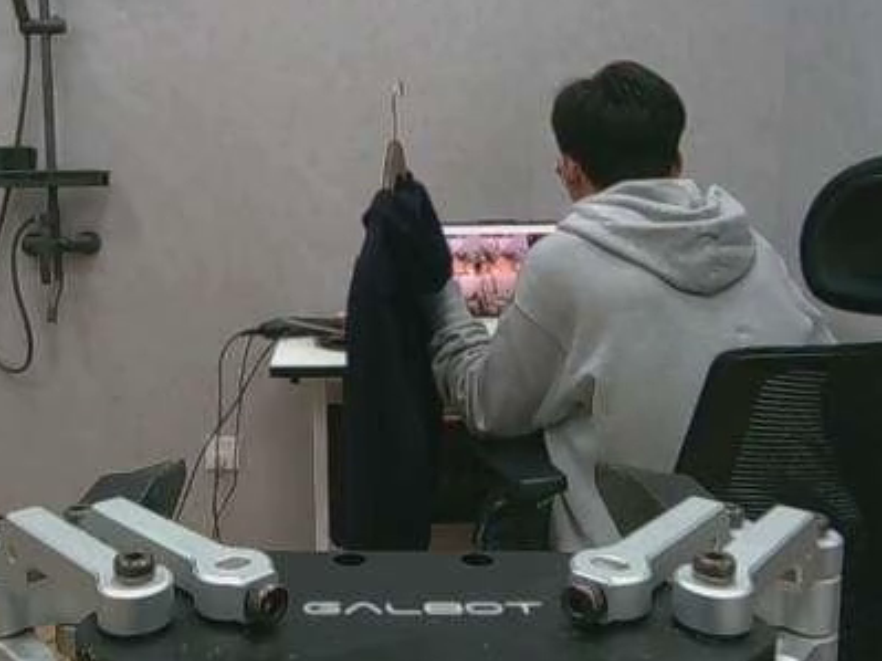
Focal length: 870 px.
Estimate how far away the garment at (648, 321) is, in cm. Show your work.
True span ≈ 45.9 cm
Edges: (499, 435), (759, 237)
Apparent span = √((759 − 499)² + (435 − 237)²) = 327 px
Depth = focal length × true span ÷ apparent span = 870 × 45.9 ÷ 327 = 122.1 cm
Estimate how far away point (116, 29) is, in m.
2.137
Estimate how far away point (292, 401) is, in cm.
221.8
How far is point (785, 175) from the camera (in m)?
2.160
